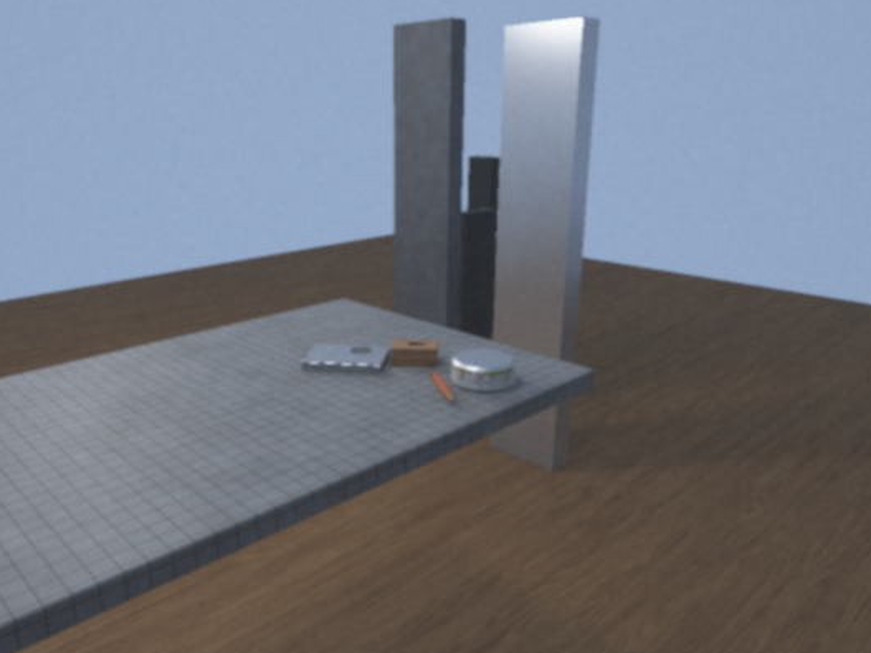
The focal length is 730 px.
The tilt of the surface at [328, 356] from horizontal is 2°.
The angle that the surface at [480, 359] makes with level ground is 1°.
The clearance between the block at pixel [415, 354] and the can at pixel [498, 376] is 3.9 cm.
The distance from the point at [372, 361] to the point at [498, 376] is 18.7 cm.
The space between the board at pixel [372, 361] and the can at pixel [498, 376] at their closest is 10.0 cm.
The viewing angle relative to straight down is 73°.
